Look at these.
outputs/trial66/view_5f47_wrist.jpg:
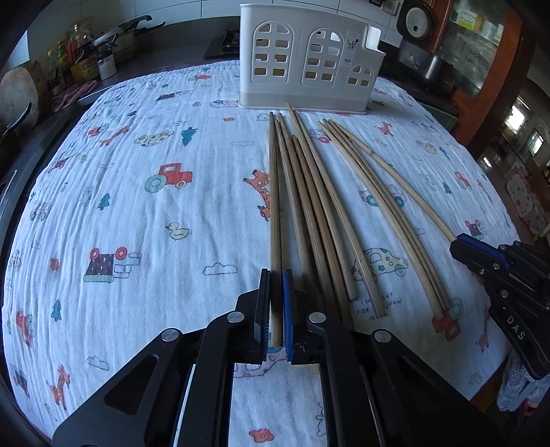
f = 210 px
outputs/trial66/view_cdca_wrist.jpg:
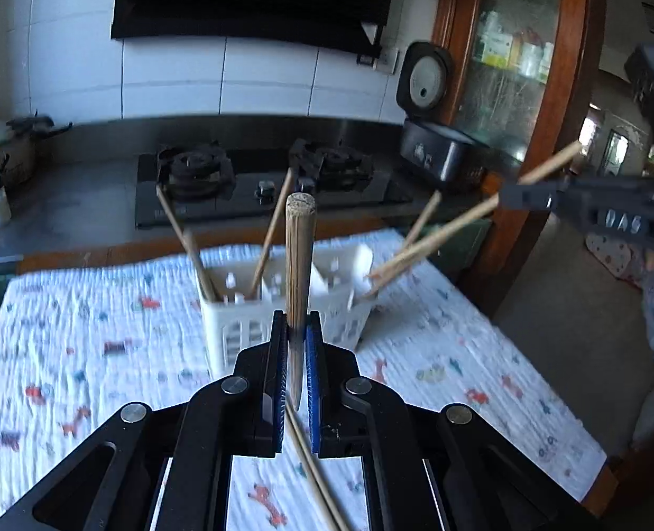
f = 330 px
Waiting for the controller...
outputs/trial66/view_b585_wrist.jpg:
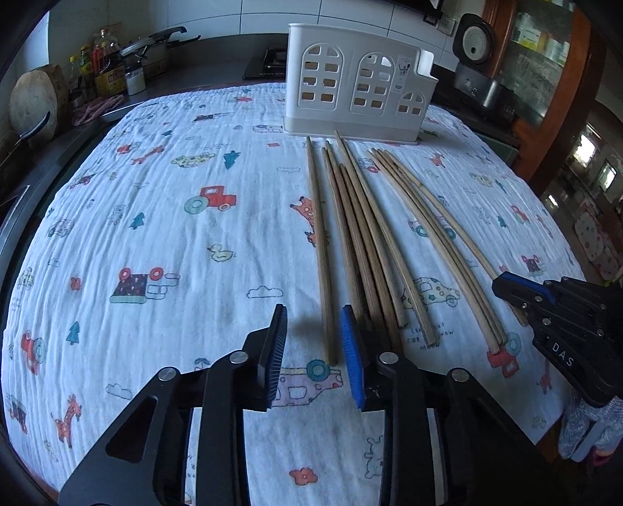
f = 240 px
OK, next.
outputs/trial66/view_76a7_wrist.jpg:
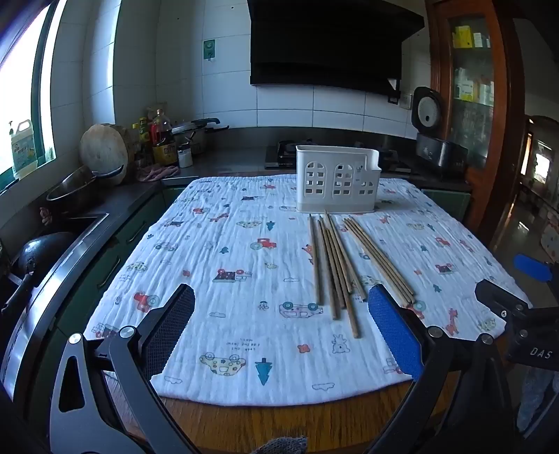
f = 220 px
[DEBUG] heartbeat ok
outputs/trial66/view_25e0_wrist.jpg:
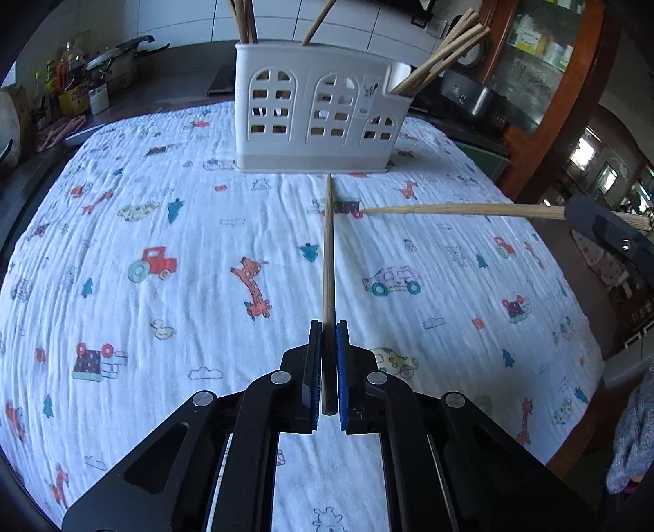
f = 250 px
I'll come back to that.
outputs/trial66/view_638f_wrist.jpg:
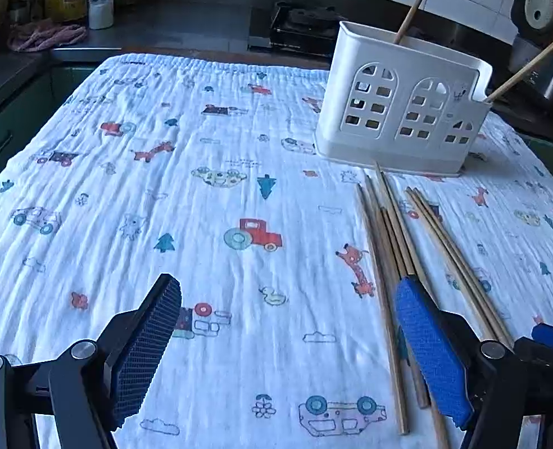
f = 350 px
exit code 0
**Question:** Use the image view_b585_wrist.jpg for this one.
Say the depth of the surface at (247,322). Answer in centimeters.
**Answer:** 13.1

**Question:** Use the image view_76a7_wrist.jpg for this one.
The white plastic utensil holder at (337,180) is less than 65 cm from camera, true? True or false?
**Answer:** True

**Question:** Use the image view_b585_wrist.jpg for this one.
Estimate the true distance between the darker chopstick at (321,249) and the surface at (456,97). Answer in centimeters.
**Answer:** 111.7

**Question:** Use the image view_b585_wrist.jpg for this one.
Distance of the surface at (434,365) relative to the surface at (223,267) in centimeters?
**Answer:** 15.0

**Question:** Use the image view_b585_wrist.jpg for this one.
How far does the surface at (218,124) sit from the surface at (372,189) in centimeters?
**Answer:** 23.2

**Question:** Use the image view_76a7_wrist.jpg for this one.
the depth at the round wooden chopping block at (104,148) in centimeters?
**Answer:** 63.0

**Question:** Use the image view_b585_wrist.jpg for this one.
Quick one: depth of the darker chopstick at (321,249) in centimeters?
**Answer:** 16.3

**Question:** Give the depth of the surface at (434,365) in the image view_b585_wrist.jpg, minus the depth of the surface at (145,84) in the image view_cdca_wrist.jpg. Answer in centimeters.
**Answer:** -64.8

